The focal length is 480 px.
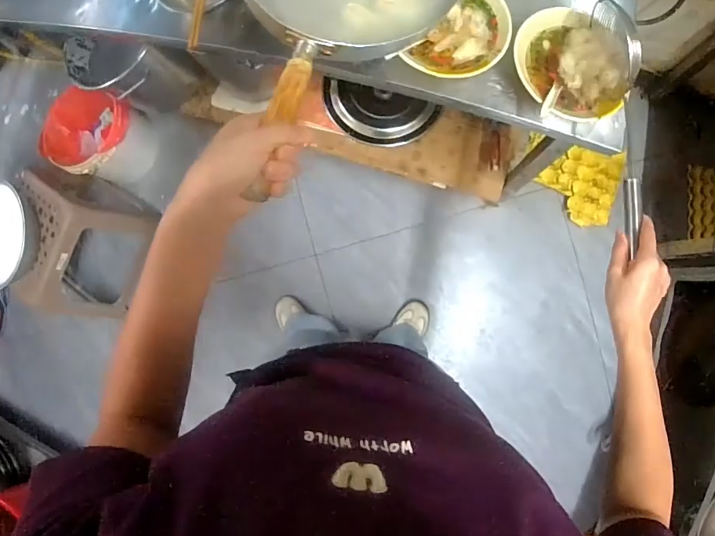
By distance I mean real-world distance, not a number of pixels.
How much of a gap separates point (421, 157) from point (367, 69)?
1.699ft

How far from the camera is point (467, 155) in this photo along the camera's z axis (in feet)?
3.787

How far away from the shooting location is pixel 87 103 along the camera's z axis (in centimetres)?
131.7

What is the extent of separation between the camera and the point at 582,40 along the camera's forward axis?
1.871 feet

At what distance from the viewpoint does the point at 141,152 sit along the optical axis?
1.387 metres

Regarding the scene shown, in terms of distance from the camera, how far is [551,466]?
134.5 cm

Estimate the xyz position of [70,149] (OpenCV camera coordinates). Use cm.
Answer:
(-89.5, -34.0, 126.6)

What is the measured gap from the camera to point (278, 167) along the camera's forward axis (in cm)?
35.4

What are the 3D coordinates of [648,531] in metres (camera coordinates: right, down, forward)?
(0.212, 0.207, 0.276)

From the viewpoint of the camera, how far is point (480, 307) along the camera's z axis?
4.603ft

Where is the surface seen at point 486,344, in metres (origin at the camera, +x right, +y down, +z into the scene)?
(0.381, 0.232, 1.391)

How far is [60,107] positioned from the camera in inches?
47.65

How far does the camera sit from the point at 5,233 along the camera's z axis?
925 millimetres
